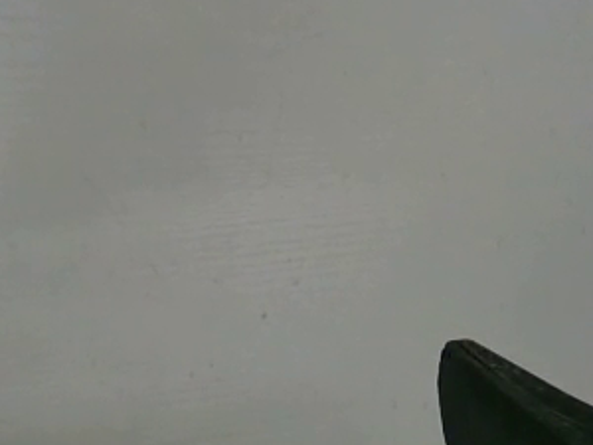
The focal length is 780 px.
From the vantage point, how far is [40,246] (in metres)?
0.283

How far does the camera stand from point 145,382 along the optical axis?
0.982ft

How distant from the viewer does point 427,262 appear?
36.2 centimetres

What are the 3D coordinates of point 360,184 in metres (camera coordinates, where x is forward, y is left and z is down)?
(0.347, -0.028, -0.016)

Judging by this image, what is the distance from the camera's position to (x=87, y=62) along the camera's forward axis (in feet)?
0.965

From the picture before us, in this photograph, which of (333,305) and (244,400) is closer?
(244,400)

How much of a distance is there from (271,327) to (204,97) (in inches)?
3.90

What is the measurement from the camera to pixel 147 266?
30.2 cm

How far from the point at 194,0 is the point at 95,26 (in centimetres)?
4.3

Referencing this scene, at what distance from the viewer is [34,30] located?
28.6cm

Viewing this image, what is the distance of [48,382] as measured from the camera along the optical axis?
0.282 metres

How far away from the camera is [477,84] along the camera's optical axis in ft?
1.243

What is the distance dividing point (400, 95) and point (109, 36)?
0.134 meters

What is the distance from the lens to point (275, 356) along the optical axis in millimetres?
326

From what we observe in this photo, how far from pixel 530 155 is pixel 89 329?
0.231 metres

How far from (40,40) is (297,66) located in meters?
0.108

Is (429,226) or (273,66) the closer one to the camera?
(273,66)

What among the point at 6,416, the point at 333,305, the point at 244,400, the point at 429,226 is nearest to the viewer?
the point at 6,416

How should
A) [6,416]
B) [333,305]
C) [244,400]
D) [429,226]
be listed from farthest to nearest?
1. [429,226]
2. [333,305]
3. [244,400]
4. [6,416]

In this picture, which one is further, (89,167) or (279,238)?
(279,238)

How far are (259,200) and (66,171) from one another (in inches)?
3.20

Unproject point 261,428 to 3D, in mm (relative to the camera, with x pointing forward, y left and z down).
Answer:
(321, 15, 87)

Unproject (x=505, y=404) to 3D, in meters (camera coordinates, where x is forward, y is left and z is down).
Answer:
(0.116, -0.031, 0.027)
